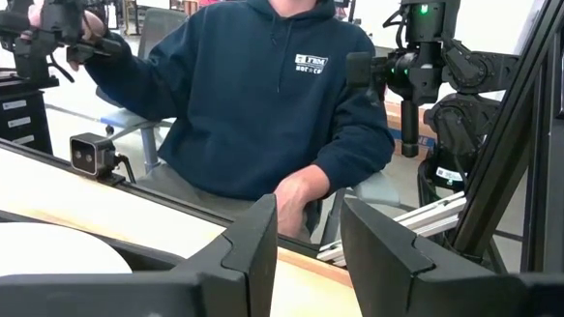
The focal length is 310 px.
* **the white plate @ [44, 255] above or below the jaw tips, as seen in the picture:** Below
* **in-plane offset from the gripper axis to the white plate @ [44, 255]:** Left: 8.6 inches, down: 4.8 inches
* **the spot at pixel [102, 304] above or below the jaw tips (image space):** Below
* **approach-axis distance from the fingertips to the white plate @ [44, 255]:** 5.0 inches
